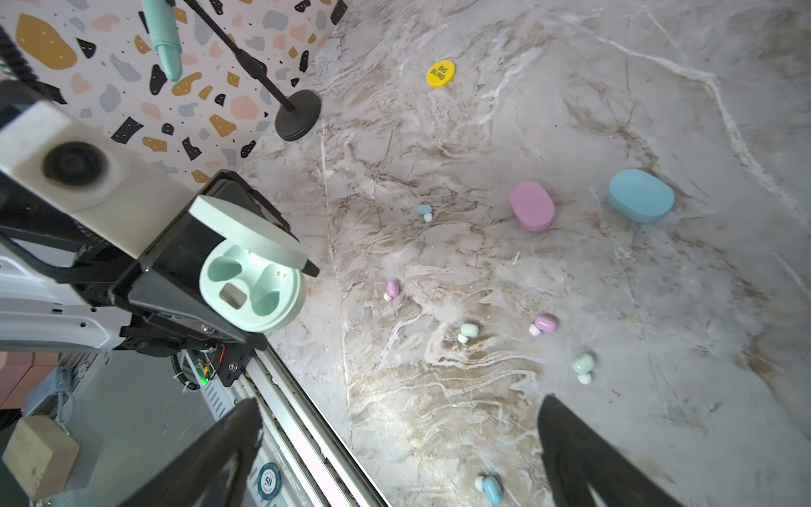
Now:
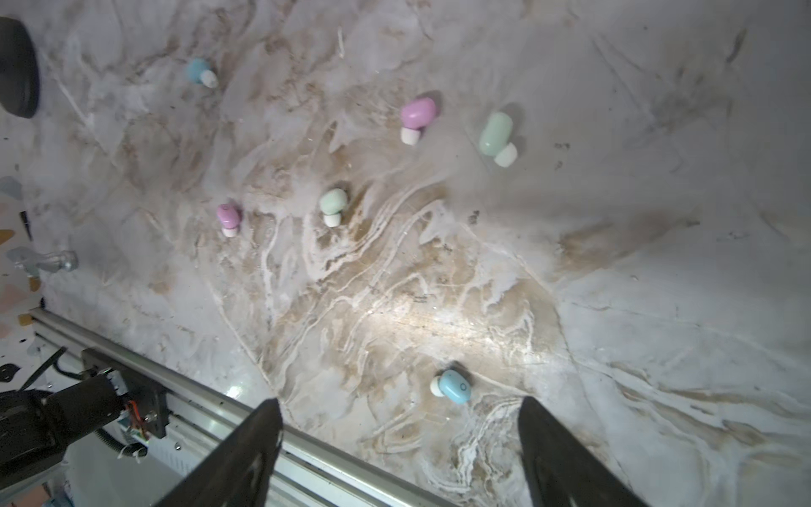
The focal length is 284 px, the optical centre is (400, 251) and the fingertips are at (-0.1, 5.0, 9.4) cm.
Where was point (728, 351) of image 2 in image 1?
out of view
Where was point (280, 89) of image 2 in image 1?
[467, 251]
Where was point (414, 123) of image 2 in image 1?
[541, 327]
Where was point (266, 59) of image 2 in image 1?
[467, 232]
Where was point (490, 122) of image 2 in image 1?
[584, 357]
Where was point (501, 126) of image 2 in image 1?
[589, 363]
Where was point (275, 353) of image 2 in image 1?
[366, 387]
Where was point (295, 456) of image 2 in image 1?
[332, 468]
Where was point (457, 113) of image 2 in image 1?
[565, 336]
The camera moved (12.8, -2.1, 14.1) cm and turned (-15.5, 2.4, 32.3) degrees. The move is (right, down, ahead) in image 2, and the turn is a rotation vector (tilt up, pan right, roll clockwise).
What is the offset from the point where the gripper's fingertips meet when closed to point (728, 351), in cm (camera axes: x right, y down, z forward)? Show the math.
Same point in image 1: out of view, so can't triangulate
Depth ≈ 13.8 cm
Right of the camera ≈ 16.1 cm
Down from the camera ≈ 4.6 cm
Offset = (right, down, depth) - fingertips = (16.1, 4.6, 13.8) - (-0.1, 5.0, 9.4) = (16.2, -0.4, 4.4) cm
Would the fingertips close on that exact spot? no
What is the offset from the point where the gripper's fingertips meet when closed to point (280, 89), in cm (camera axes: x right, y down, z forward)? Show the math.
Same point in image 1: (467, 251)
Lens distortion: small
With the camera's turn undone = (467, 251) rotated by (15.5, -2.4, -32.3) degrees = (426, 142)
Disparity in x = 426 - 280 = 146 px
Pixels from centre = 426 - 400 = 26 px
Depth = (focal length * move right - pixels from centre * move ahead) / disparity = (284 * 12.8 - 26 * 14.1) / 146 = (3635.2 - 366.6) / 146 = 3268.6 / 146 = 22.4 cm
Right of the camera ≈ -9.4 cm
Down from the camera ≈ -12.0 cm
Offset = (right, down, depth) - fingertips = (-9.4, -12.0, 22.4) - (-0.1, 5.0, 9.4) = (-9.3, -17.0, 13.0) cm
Would the fingertips close on that exact spot? no
